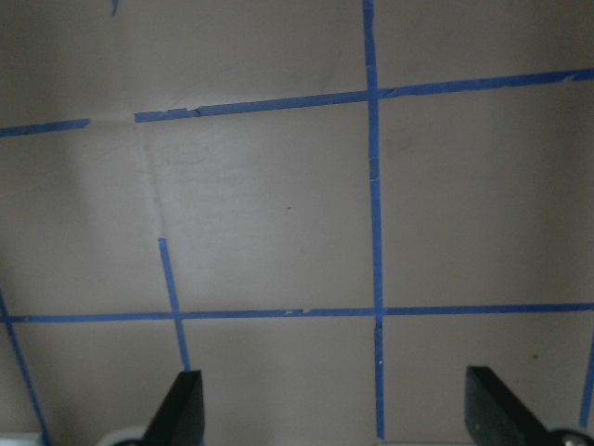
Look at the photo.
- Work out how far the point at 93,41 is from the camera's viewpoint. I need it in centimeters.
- That's 44.0 cm.
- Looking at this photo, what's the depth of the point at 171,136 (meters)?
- That's 0.463 m.
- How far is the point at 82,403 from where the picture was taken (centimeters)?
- Roughly 60.2 cm from the viewpoint.
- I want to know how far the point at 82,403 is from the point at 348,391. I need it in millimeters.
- Close to 376 mm.
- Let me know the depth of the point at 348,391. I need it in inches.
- That's 21.3 in.
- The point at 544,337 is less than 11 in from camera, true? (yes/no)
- No
